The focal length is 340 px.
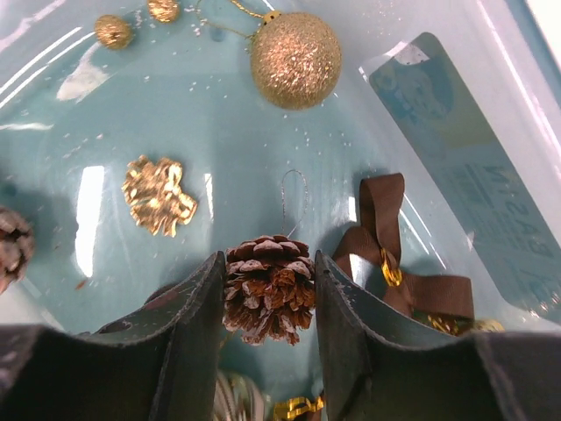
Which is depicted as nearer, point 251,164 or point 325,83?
point 325,83

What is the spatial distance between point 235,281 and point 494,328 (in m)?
0.140

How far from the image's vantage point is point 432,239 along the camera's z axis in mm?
177

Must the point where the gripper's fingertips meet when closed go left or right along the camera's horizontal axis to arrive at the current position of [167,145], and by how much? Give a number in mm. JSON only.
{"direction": "left", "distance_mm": 51}

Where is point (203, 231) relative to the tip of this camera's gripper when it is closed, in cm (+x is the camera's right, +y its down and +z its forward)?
(-3.5, -1.1, 2.5)

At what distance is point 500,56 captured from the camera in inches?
3.48

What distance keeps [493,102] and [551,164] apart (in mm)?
23

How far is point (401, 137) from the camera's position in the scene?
15.1 cm

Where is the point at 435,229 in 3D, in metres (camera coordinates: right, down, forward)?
(0.079, 0.008, 0.175)

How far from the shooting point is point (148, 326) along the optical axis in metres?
0.068

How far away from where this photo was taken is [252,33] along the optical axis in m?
0.157

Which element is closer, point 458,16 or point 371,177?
point 458,16

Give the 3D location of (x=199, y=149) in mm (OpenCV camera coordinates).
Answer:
(-39, -31, 167)

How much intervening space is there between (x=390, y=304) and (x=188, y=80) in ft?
0.469

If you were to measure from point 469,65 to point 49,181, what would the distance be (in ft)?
0.596

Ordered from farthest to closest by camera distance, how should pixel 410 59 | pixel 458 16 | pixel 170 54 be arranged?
pixel 170 54 → pixel 410 59 → pixel 458 16

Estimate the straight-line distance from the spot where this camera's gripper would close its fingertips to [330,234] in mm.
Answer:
42

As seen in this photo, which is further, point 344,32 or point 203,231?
point 203,231

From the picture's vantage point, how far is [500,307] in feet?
0.565

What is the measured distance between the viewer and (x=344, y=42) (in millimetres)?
142

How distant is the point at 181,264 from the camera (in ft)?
0.581

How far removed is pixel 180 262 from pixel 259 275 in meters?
0.064

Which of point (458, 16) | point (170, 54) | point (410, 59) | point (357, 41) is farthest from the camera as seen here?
point (170, 54)

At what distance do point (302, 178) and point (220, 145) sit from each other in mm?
43

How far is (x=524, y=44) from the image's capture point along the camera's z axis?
0.087 m

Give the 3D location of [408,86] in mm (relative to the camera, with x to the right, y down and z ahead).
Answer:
(46, -46, 124)

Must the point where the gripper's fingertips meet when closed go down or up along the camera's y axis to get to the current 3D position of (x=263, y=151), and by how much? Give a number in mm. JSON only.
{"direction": "up", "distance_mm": 50}
